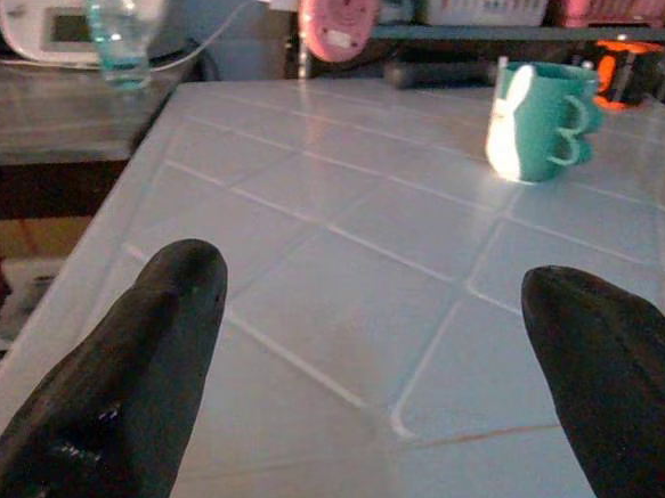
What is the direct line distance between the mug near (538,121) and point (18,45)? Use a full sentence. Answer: Taking depth into account, the mug near (538,121) and point (18,45) are 828 mm apart.
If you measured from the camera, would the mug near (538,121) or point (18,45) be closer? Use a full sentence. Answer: Of the two, the mug near (538,121) and point (18,45), the one nearest the camera is the mug near (538,121).
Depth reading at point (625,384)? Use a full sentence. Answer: The estimated depth of point (625,384) from the camera is 69 mm.
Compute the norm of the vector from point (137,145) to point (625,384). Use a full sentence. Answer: Measured point to point, point (137,145) and point (625,384) are 516 mm apart.
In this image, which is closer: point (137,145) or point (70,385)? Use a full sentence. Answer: When point (137,145) and point (70,385) are compared by distance to the camera, the closer is point (70,385).
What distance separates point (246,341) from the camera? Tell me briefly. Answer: The distance between the lens and point (246,341) is 225 mm.
